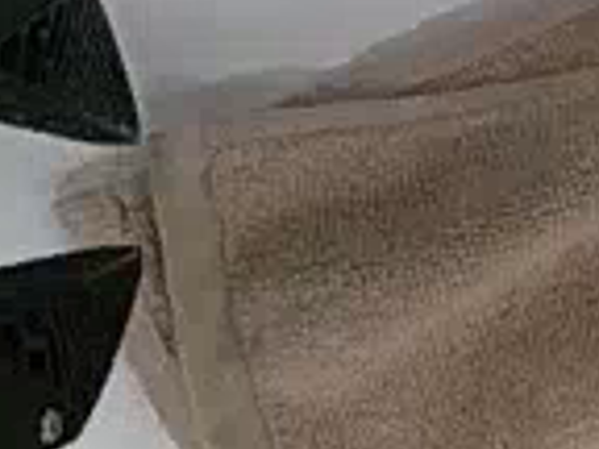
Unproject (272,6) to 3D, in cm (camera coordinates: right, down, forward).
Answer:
(-0.6, -5.2, 21.6)

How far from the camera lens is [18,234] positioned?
0.765 feet

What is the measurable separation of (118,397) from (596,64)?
5.90 inches

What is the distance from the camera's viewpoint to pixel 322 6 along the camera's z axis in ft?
0.708

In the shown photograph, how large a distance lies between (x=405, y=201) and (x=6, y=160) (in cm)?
9.5

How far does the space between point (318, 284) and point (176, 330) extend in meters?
0.037

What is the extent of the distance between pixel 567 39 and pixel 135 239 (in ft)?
0.382

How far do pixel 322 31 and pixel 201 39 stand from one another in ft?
0.093

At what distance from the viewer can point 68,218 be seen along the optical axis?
229 millimetres

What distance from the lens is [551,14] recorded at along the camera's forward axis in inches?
8.43

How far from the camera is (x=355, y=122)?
0.219m

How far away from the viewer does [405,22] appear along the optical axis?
0.711ft

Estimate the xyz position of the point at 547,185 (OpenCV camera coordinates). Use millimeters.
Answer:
(61, -10, 216)

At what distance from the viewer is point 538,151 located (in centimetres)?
21.6

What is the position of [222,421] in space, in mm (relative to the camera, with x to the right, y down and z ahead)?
(-18, 50, 238)

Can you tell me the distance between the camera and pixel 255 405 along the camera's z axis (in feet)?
0.779

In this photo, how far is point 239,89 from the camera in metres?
0.222

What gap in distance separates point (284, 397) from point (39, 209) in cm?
7.6
